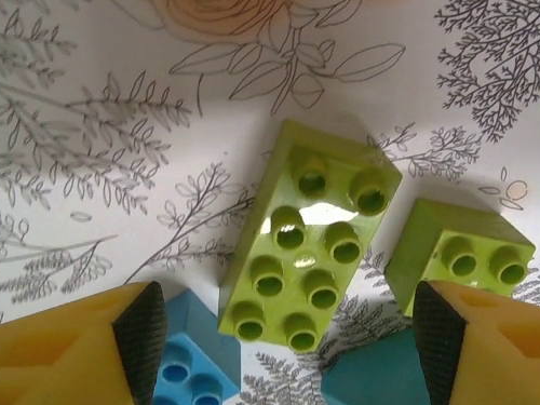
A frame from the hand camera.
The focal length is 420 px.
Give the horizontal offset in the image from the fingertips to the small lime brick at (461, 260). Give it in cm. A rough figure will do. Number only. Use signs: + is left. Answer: -5
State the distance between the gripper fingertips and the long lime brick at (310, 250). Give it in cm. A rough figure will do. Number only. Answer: 2
